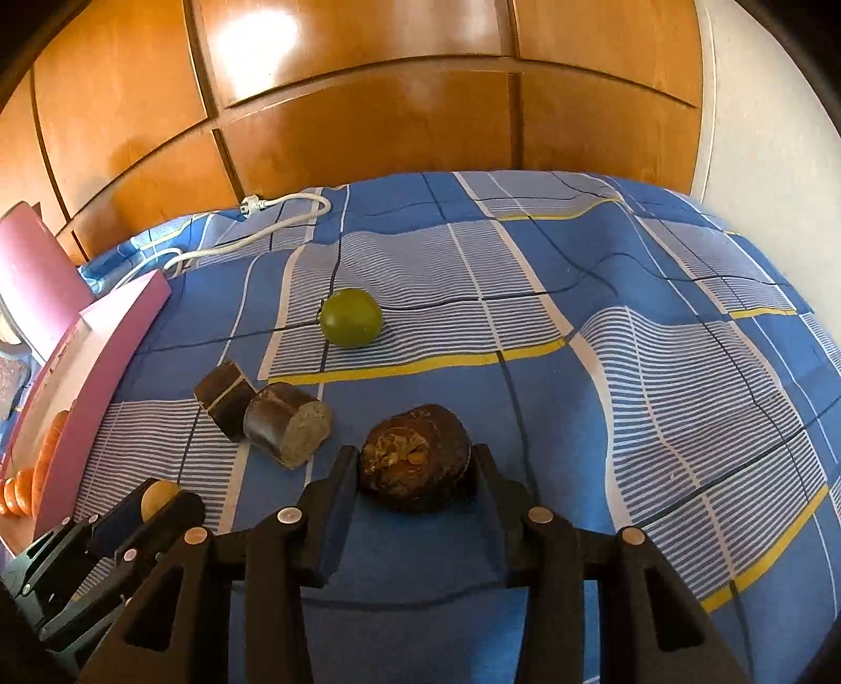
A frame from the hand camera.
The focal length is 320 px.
Q: Cropping slivers off the image's lower edge, which object is lost sooner, the green fruit near column 351, row 317 or the small yellow fruit near column 162, row 492?
A: the small yellow fruit
Q: After rotating the photo 90 degrees clockwise, is the green fruit near column 351, row 317 higher or lower than the small yellow fruit near column 162, row 492?
A: lower
Q: With y measured upward from the image's bottom edge, which of the green fruit near column 351, row 317 or the small yellow fruit near column 162, row 492 comes first when sorting by y ascending?
A: the small yellow fruit
Q: For the green fruit near column 351, row 317 and the small yellow fruit near column 162, row 492 to be equally far from the camera by moving only the green fruit near column 351, row 317, should the green fruit near column 351, row 317 go toward the camera or away from the camera?
A: toward the camera
Q: To increase the gap between the small yellow fruit near column 162, row 492 and the green fruit near column 351, row 317 by moving only the small yellow fruit near column 162, row 492, do I sweep it right or left in the image?
A: left
Q: If this were one lens of a stereo pair, which would show the smaller disparity between left and right images: the small yellow fruit near column 162, row 492 or the green fruit near column 351, row 317?
A: the green fruit
